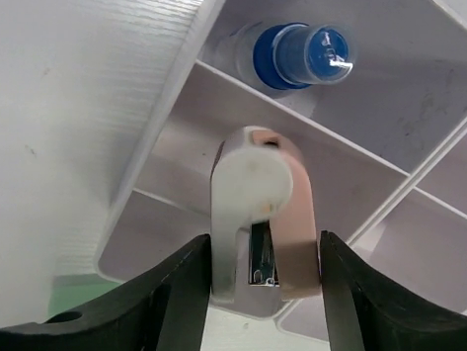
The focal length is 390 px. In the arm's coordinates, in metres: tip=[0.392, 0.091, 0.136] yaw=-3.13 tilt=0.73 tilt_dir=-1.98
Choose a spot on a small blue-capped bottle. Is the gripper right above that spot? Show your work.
Small blue-capped bottle: at (278, 59)
Going straight down, the gripper lands at: (265, 241)
Offset right in the picture ≈ 0.005 m
Offset up in the picture ≈ 0.066 m
Picture right, in the arm's axes = (cos(yaw), sin(yaw)) = (cos(-3.13), sin(-3.13)) = (-1.000, -0.012)
Picture up, in the arm's axes = (-sin(yaw), cos(yaw)) = (0.012, -1.000)
Move = offset right · picture right + offset up · picture up = 0.005 · (-1.000, -0.012) + 0.066 · (0.012, -1.000) = (-0.004, -0.066) m
Goal = tip + move = (0.392, 0.091) + (-0.004, -0.066) = (0.388, 0.025) m
Length of the move = √((-0.004)² + (-0.066)²) = 0.066 m
Lined up (within 0.02 m)? 0.066 ≥ 0.02, so no
